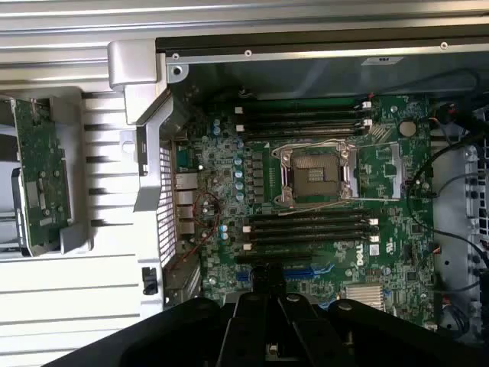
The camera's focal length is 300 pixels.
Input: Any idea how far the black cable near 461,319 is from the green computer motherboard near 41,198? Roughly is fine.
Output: It comes to 0.50 m.
